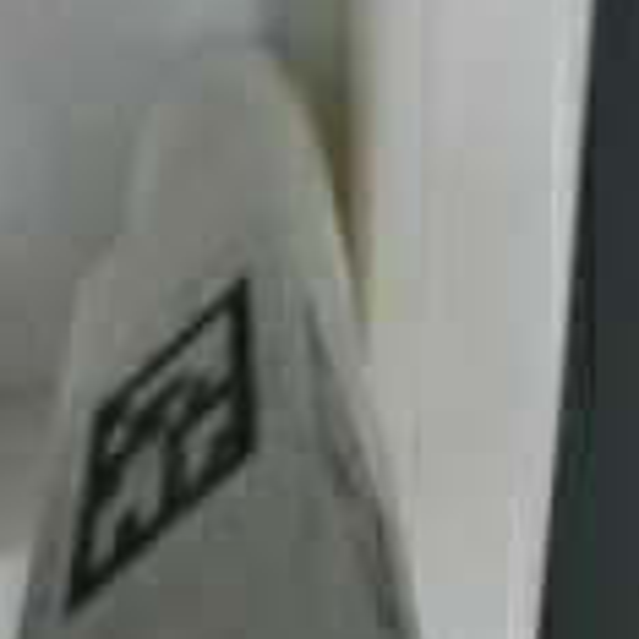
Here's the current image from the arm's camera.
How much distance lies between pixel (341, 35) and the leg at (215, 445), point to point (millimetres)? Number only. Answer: 64
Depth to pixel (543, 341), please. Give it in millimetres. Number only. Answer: 125
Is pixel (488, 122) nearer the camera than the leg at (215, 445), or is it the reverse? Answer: leg at (215, 445)
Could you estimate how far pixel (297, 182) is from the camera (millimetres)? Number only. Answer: 109
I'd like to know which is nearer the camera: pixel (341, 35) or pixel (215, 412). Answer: pixel (215, 412)
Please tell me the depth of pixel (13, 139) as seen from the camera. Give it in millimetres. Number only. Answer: 135
